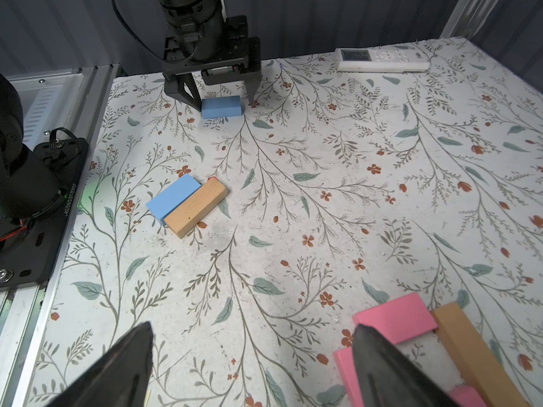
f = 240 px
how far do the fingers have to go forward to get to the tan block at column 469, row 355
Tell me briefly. Roughly 5.7 centimeters ahead of the tips.
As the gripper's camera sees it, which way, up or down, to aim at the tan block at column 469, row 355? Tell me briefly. The gripper should go down.
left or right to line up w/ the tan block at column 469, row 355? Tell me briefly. The answer is right.
